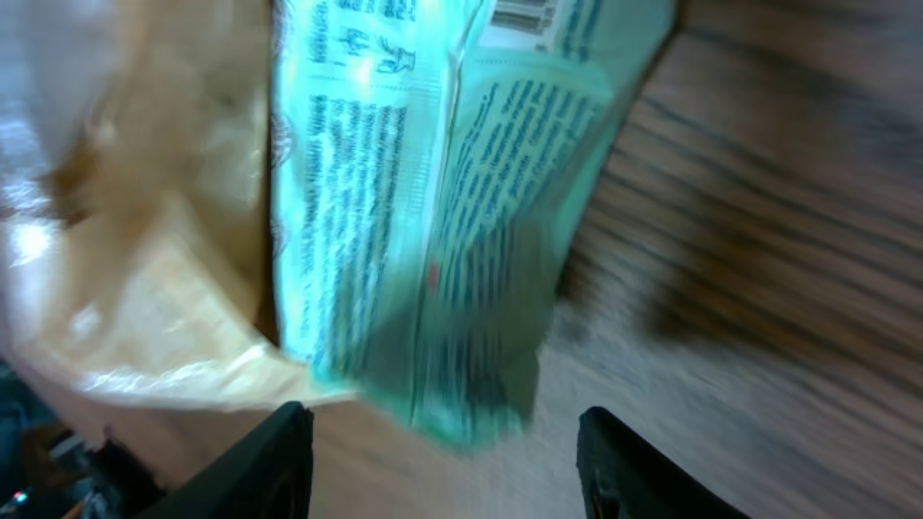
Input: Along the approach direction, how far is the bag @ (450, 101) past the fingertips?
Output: About 16 millimeters along the axis.
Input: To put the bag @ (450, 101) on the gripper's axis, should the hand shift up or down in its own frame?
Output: It's up.
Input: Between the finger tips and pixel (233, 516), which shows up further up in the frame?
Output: The finger tips are further up in the frame.
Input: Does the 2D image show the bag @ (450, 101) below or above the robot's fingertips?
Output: The bag @ (450, 101) appears above the robot's fingertips in the 2D image.
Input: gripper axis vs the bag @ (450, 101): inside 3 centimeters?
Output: No.
